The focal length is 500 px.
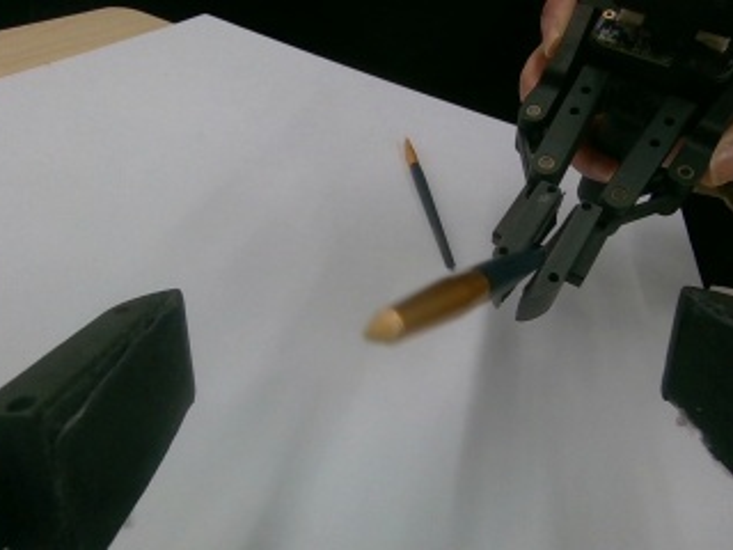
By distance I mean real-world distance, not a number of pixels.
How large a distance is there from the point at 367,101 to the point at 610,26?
290 mm

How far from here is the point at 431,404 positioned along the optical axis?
0.723ft

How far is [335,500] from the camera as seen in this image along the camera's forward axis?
0.180 metres

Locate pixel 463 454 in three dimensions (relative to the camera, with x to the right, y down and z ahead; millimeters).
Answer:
(41, 75, 205)

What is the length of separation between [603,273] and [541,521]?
19.0 cm

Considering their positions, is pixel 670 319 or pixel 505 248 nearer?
pixel 505 248

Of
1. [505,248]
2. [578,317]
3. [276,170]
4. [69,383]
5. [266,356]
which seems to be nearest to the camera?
[69,383]

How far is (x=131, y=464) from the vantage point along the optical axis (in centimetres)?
7.5

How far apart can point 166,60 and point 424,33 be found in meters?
0.795

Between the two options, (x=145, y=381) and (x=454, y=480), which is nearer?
(x=145, y=381)

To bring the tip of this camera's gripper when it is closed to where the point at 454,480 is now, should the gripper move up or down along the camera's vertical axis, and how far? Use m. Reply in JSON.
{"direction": "down", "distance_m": 0.074}

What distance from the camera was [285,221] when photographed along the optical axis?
0.293m

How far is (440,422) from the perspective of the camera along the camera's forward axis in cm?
21.5

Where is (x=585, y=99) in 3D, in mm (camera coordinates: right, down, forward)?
(78, -63, 175)

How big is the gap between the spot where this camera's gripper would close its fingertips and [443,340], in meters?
0.143

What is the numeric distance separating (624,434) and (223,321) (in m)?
0.196

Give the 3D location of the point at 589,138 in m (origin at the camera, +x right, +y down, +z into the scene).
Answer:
(0.094, -0.057, 0.206)

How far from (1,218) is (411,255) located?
21.1cm

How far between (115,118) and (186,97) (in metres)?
0.061

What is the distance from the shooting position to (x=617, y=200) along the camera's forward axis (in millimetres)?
161

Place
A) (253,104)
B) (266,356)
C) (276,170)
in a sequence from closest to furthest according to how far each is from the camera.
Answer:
1. (266,356)
2. (276,170)
3. (253,104)

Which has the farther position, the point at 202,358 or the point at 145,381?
the point at 202,358

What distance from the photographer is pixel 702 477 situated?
0.736ft

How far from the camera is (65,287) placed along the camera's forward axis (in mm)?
222

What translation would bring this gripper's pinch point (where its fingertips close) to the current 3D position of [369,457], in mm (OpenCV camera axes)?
(-11, 64, 82)

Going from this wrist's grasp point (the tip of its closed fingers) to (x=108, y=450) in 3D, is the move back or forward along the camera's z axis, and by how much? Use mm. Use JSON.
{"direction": "back", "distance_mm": 45}

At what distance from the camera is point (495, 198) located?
37.0 cm
